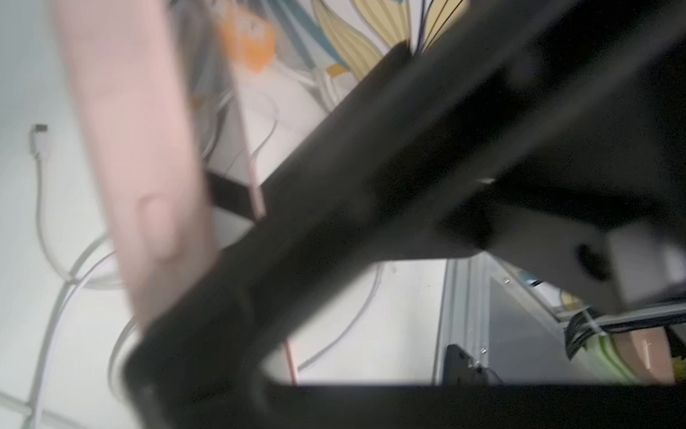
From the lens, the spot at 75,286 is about 9.1 inches away.
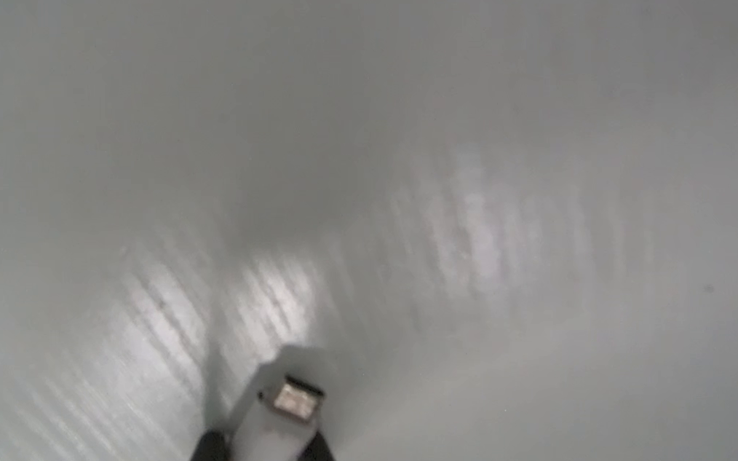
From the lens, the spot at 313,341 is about 3.4 inches away.
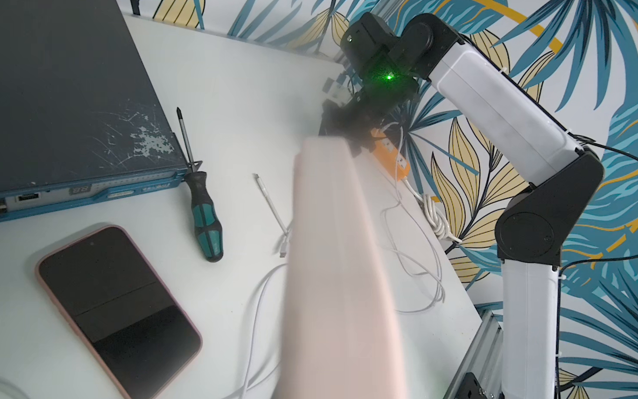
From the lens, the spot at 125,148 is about 11.7 inches away.
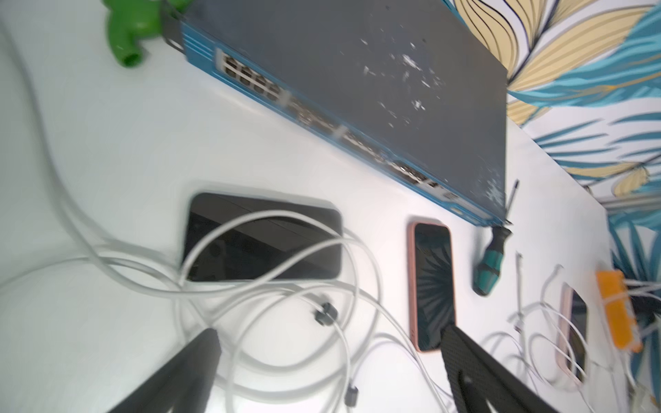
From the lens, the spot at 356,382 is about 9.4 inches away.
